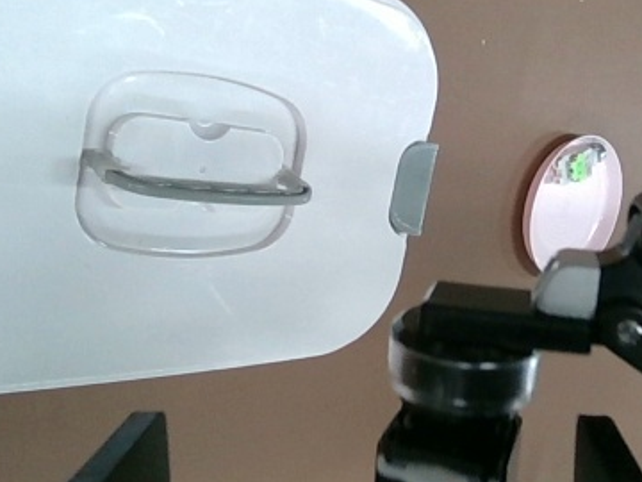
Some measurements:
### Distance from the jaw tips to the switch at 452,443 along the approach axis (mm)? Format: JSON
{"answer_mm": 24}

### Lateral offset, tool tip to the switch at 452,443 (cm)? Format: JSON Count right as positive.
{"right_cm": 2.1}

